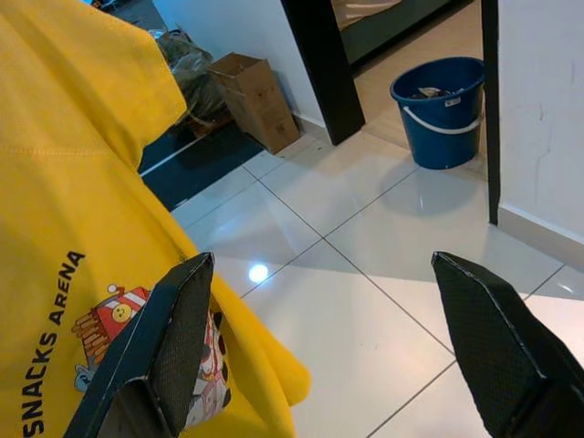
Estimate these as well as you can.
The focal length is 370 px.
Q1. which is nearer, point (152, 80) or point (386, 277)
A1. point (152, 80)

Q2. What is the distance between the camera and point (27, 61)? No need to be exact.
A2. 242 mm

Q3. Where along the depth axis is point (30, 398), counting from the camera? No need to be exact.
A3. 234 mm

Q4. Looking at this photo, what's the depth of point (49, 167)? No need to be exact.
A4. 249 mm

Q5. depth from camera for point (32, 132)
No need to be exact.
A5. 247 mm

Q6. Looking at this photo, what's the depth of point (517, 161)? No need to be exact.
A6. 828 mm

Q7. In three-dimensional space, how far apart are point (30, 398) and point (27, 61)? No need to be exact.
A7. 217 mm

